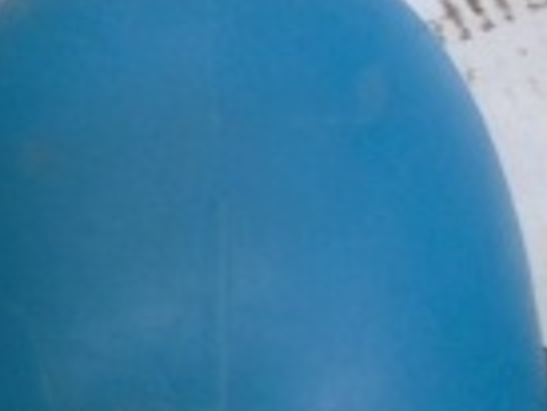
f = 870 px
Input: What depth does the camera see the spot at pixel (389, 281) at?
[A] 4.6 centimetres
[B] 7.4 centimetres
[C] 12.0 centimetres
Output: [B]
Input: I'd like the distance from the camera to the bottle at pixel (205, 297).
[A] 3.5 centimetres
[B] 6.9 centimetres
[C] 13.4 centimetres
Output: [B]
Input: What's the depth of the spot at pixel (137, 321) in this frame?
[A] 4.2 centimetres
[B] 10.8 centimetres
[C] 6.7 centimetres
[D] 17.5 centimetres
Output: [C]
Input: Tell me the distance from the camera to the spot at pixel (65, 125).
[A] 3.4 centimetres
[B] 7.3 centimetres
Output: [B]
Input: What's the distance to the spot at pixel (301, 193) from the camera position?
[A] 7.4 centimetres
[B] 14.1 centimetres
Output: [A]
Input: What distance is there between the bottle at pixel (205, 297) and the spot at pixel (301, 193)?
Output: 1.2 centimetres
